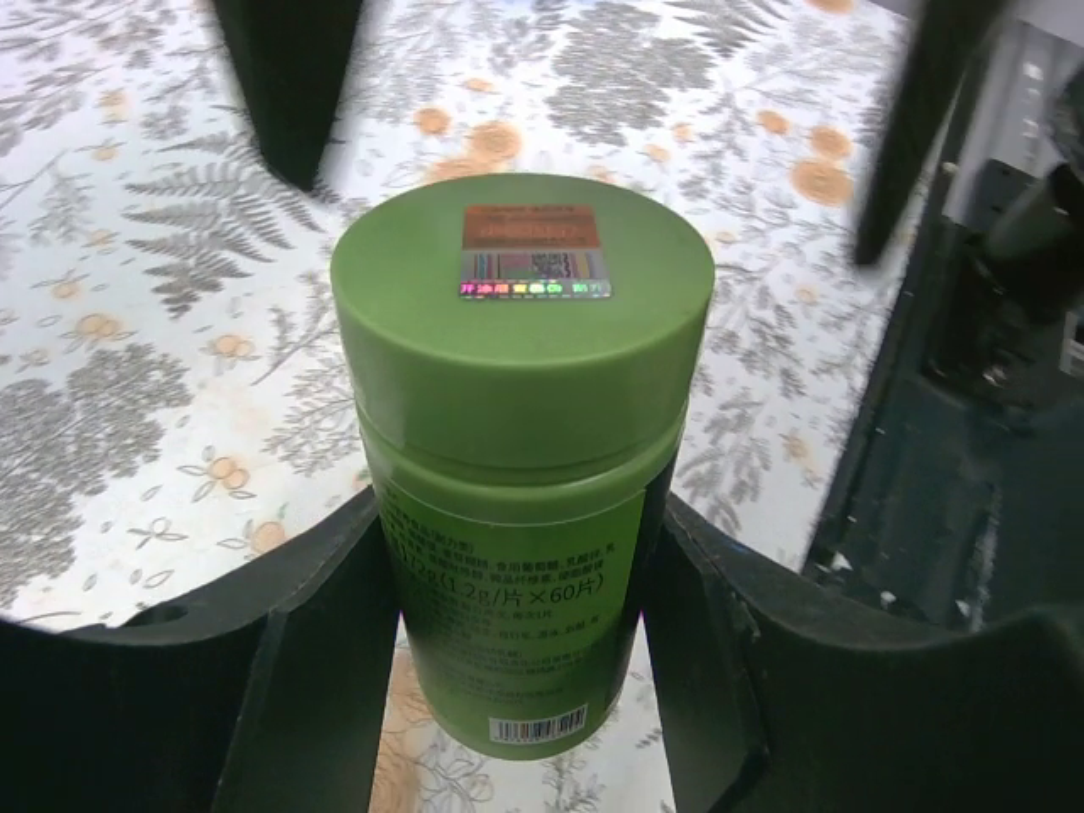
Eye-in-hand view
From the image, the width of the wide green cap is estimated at 42mm.
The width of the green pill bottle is 44mm.
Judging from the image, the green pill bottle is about 99mm long.
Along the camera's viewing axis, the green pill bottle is 75mm out.
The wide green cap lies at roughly 71mm from the camera.
